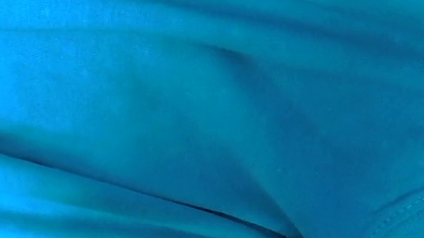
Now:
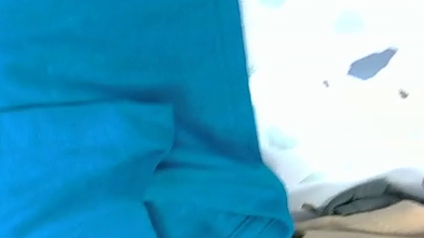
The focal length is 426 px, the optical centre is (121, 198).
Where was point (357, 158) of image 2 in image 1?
out of view
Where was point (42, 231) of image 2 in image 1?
out of view
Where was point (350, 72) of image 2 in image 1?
out of view
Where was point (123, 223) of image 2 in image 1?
out of view
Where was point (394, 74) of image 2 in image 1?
out of view
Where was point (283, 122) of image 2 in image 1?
out of view
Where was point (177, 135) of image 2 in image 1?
out of view
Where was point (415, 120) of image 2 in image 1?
out of view
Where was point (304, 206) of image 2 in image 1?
out of view
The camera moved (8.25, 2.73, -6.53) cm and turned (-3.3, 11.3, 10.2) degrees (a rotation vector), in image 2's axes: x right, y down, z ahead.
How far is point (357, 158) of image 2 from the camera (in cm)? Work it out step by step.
In image 1: out of view, so can't triangulate
Depth ≈ 20.7 cm
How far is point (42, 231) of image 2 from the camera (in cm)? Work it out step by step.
In image 1: out of view, so can't triangulate
Depth ≈ 24.8 cm
